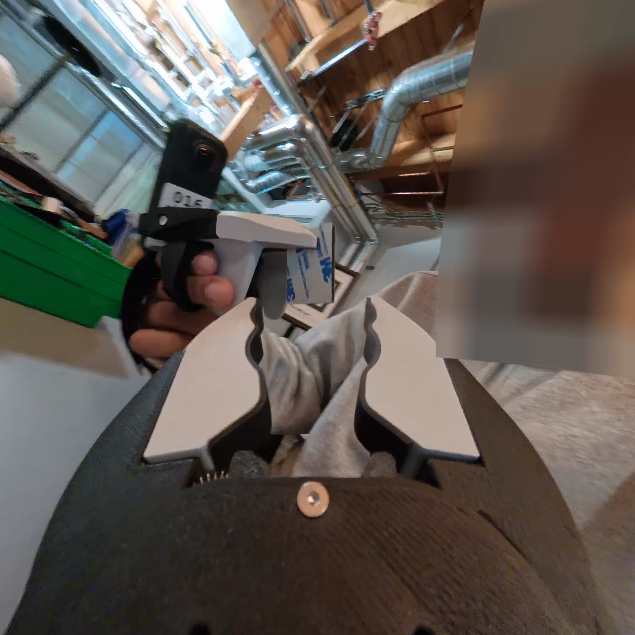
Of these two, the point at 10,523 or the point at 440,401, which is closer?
the point at 440,401

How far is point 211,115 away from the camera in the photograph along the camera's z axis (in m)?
3.415

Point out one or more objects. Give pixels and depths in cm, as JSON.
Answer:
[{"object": "green bin", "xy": [51, 261], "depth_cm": 32.3}]

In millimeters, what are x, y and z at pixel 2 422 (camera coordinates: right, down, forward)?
(-197, 66, 167)

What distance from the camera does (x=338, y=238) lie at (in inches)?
141.81

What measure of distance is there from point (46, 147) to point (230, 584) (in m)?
7.439

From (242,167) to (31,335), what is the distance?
4.233 metres

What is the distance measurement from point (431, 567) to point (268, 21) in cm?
314.9

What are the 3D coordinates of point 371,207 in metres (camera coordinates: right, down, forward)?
(0.709, -1.446, 3.493)

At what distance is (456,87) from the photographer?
1625 millimetres

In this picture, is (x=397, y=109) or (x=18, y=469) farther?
(x=397, y=109)

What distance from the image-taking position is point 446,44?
2.081 metres

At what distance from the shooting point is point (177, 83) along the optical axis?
11.850ft

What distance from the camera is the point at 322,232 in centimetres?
13.8

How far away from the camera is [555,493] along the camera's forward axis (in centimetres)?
5.4

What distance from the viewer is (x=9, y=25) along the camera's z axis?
4134 millimetres

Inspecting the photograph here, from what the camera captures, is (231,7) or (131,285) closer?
(131,285)

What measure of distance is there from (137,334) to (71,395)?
0.392 ft
